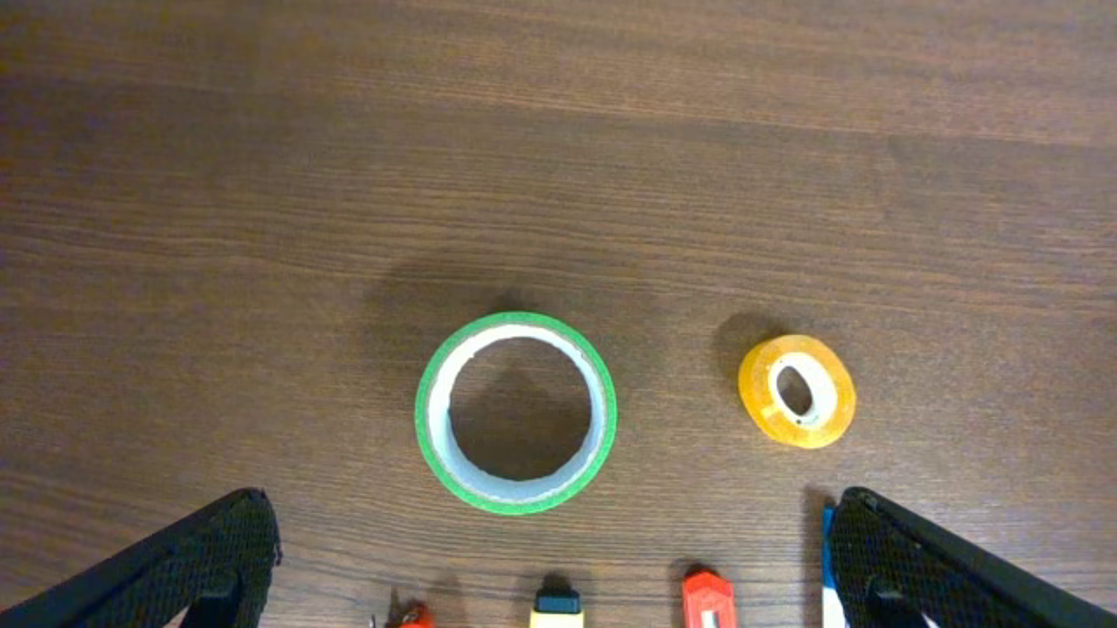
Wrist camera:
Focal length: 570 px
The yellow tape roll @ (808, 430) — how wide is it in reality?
Roughly 0.054 meters.
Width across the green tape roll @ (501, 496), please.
Roughly 0.089 meters.
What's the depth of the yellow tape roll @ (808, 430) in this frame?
Roughly 0.286 meters.
